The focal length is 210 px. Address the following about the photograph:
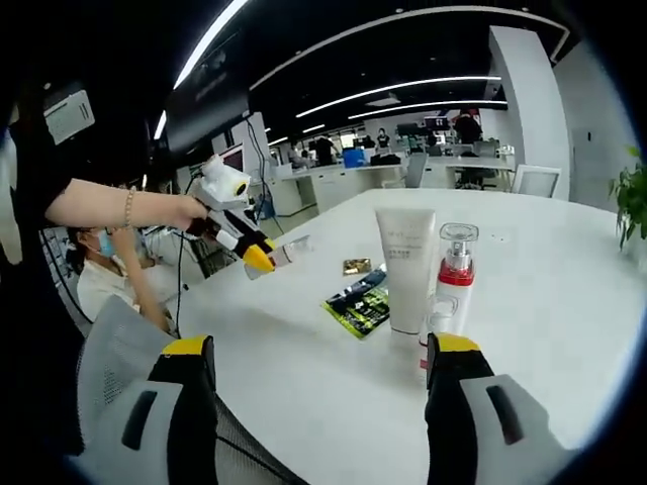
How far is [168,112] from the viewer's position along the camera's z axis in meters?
0.698

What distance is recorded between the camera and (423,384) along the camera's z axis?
0.619 feet

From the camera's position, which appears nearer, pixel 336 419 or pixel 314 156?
pixel 336 419

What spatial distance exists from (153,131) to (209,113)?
12.694 ft

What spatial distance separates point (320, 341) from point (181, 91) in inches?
42.18

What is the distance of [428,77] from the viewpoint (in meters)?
3.179

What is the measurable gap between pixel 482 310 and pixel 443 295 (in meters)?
0.162

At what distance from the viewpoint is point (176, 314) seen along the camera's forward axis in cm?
42.5

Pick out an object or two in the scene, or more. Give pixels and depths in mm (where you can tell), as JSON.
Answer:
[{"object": "grey mesh chair", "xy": [110, 354]}, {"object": "red-banded bottle", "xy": [453, 277], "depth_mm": 170}, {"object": "white tube", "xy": [406, 268], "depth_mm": 205}]

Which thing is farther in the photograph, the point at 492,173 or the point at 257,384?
the point at 492,173

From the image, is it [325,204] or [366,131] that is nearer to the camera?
[325,204]

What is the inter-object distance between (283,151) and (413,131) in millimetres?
3472

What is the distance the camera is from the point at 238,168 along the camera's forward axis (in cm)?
72.3

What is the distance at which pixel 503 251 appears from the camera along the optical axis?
14.33 inches

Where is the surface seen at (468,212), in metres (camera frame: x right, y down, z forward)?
(0.518, -0.108, 0.614)

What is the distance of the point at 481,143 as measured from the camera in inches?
105.11

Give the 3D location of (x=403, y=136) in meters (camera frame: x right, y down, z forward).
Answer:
(2.148, -2.757, 4.735)

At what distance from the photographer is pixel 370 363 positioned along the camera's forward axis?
9.55 inches
